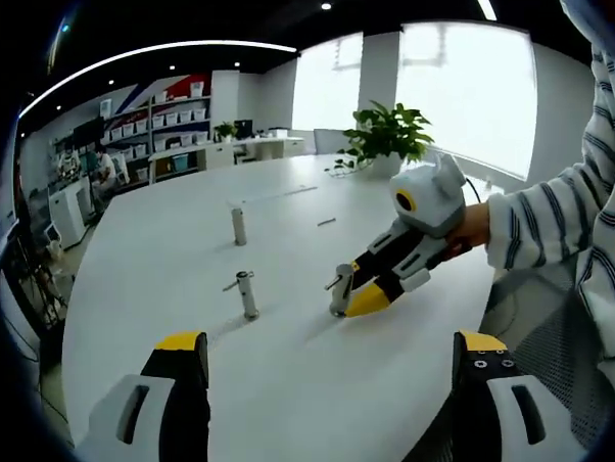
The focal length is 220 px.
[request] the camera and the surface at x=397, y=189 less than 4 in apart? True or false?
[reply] false
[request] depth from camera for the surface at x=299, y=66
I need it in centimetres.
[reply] Approximately 348.4 cm.
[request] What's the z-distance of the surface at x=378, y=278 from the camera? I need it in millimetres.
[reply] The surface at x=378, y=278 sits about 220 mm away.
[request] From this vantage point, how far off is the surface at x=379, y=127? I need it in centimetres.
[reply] I'd estimate 82.6 cm.
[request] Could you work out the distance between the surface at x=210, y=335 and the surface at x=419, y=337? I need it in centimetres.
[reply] Straight line: 24.1 cm.
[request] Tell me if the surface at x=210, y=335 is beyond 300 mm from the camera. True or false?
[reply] false
